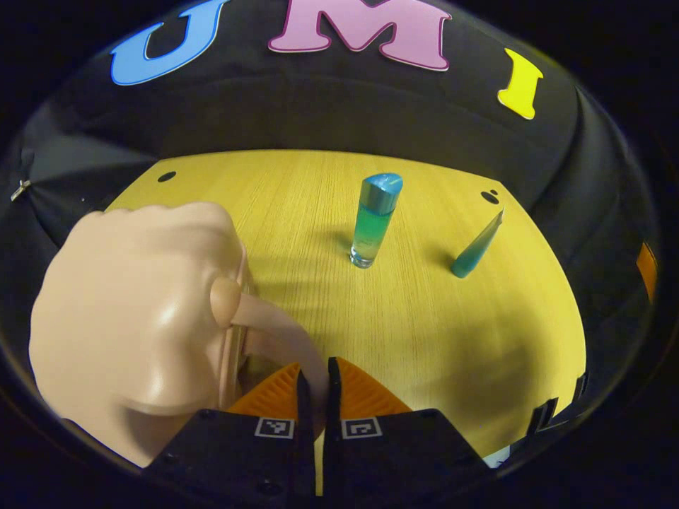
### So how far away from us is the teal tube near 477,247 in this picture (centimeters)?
27.6 centimeters

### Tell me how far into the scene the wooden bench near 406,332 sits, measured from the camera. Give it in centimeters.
25.9 centimeters

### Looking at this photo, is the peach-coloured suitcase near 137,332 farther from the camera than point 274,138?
no

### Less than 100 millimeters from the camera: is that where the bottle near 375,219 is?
no

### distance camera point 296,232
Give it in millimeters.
357 millimeters

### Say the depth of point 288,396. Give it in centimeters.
8.9 centimeters

